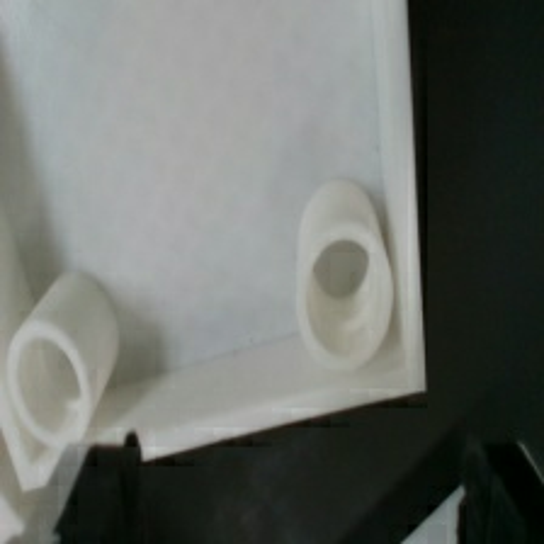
**Question:** For this image, determine the depth of point <13, 503>.
A) 15.5 centimetres
B) 10.4 centimetres
**Answer:** A

**Question:** Which is the closer of the two, point <6, 506> or point <401, 503>?
A) point <6, 506>
B) point <401, 503>
**Answer:** A

**Question:** In terms of distance to the camera, which is greater: point <457, 365> or point <251, 35>?
A) point <457, 365>
B) point <251, 35>
**Answer:** A

**Question:** distance from camera to point <482, 98>?
A) 7.0 centimetres
B) 28.8 centimetres
C) 14.2 centimetres
**Answer:** C

**Question:** What is the direct line distance between point <251, 35> and point <482, 98>?
A) 17.9 centimetres
B) 8.6 centimetres
C) 37.2 centimetres
D) 4.1 centimetres
**Answer:** B

**Question:** Camera-to-point <98, 290> range?
A) 8.2 centimetres
B) 16.4 centimetres
**Answer:** B

